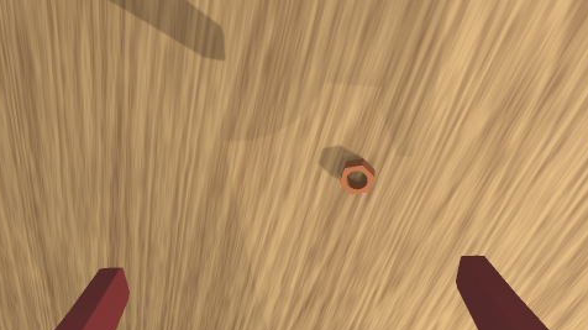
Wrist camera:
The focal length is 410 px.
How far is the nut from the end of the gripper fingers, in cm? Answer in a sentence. Measured from the fingertips, the nut is 6.8 cm away.
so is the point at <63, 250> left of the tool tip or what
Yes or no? yes
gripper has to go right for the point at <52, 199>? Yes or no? no
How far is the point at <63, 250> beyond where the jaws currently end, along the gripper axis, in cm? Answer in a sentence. The axial distance from the jaws to the point at <63, 250> is 10.5 cm.
